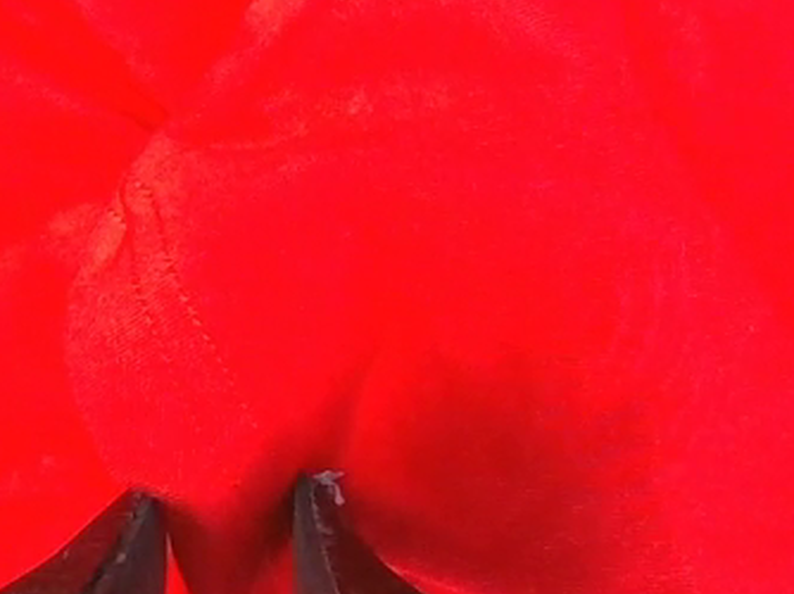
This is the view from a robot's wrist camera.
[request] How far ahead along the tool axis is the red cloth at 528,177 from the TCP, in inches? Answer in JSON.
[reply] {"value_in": 1.2}
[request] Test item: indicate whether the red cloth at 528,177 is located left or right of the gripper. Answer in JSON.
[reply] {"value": "right"}
